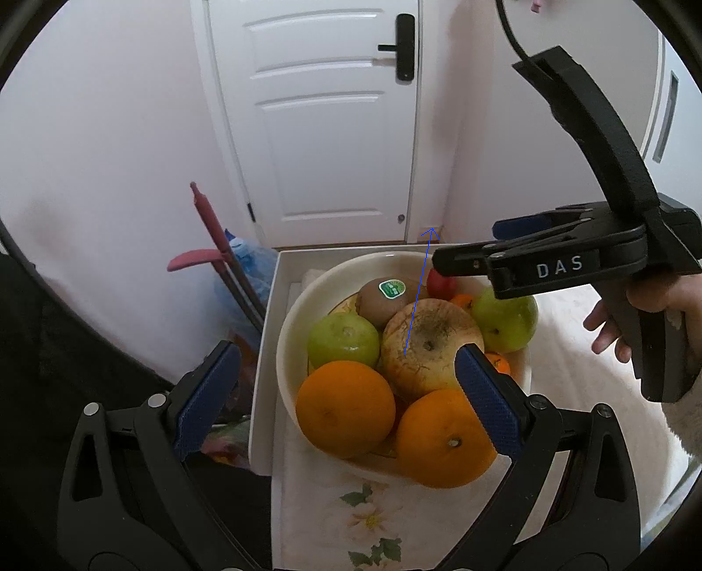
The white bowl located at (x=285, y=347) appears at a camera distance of 7.4 in.
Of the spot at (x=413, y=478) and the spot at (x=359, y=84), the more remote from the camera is the spot at (x=359, y=84).
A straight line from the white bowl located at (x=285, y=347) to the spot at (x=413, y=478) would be 5.0 in long.
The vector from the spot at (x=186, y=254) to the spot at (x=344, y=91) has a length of 32.2 in.
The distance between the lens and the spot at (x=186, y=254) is 14.6 in.
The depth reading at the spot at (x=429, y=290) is 9.0 in.
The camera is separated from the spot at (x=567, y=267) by 3.4 in.
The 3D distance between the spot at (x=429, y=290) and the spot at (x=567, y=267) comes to 5.7 in.
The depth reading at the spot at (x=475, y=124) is 32.1 in.
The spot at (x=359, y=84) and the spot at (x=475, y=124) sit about 17.7 in from each other.
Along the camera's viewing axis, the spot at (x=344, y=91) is 33.1 in out.
